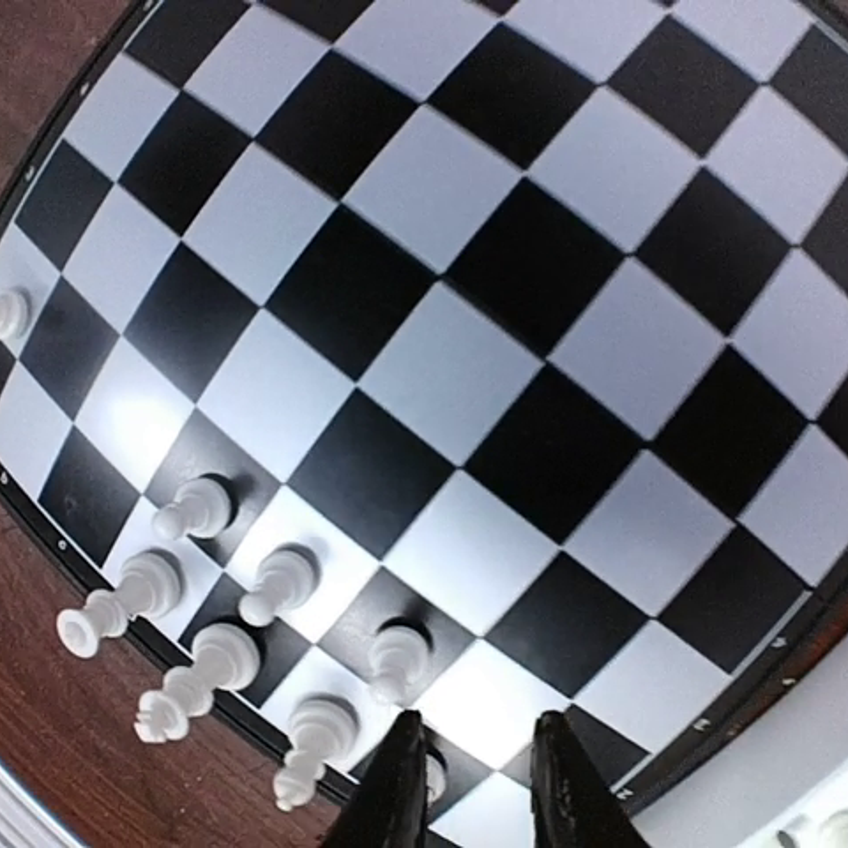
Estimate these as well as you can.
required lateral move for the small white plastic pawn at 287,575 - left
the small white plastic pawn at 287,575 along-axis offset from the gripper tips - 5 centimetres
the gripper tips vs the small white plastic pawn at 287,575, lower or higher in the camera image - lower
